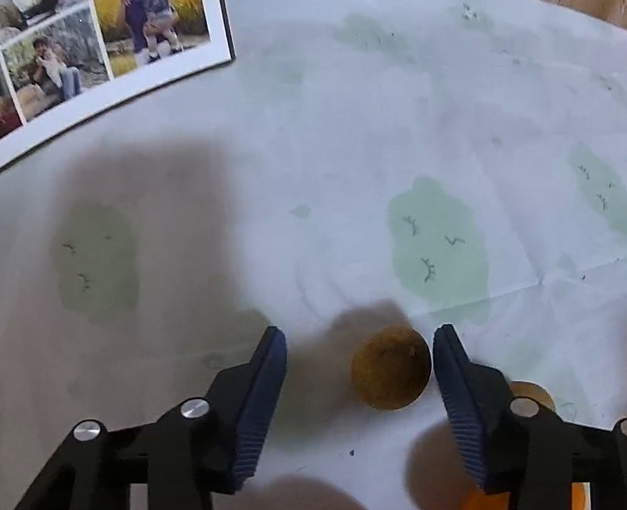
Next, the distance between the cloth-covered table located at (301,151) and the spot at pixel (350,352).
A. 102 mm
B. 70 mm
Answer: A
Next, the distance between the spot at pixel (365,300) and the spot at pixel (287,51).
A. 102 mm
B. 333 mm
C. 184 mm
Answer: C
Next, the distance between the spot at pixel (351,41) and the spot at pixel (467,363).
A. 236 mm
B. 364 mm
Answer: A
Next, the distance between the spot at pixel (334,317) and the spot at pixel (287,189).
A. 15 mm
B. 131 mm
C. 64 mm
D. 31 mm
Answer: C
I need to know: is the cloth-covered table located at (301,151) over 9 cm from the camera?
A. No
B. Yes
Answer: B
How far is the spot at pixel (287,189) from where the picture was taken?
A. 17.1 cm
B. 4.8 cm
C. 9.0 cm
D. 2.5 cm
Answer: A
